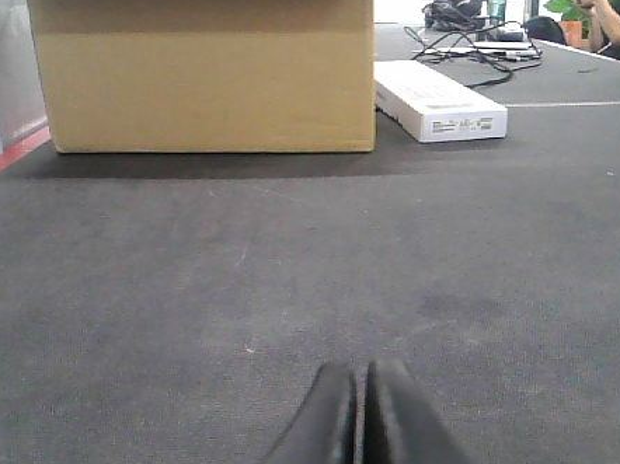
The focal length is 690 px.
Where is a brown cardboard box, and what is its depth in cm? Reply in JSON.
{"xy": [205, 62], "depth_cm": 92.4}
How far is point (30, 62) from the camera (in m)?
1.155
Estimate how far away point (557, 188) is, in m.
0.824
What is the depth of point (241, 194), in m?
0.815
